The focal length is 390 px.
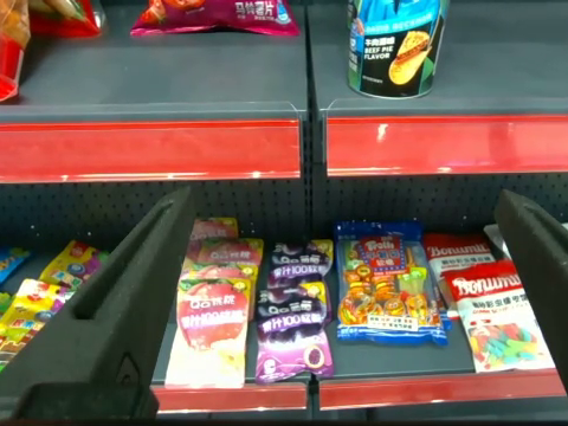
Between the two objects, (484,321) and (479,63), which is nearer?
(479,63)

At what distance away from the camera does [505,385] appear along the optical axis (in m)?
0.528

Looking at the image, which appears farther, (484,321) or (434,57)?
(484,321)

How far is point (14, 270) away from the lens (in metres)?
0.735

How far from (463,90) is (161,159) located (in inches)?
8.65

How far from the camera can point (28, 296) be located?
2.244ft

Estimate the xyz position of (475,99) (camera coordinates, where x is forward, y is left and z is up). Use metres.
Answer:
(0.254, -0.133, 0.078)

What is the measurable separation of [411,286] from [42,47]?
55.7 centimetres

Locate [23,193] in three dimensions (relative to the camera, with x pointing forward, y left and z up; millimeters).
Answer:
(693, 441, 33)

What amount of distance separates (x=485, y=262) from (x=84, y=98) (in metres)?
0.614

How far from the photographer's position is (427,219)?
0.715 m

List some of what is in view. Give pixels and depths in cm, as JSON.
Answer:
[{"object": "green can", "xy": [397, 47], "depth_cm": 24.9}]

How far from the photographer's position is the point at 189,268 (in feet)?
2.197

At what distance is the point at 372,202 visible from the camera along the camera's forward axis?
2.262 feet

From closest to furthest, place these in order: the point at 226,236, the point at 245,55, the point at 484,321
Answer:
1. the point at 245,55
2. the point at 484,321
3. the point at 226,236

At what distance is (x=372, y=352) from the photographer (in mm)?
552

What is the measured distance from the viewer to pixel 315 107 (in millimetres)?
281

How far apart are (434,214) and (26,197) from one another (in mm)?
729
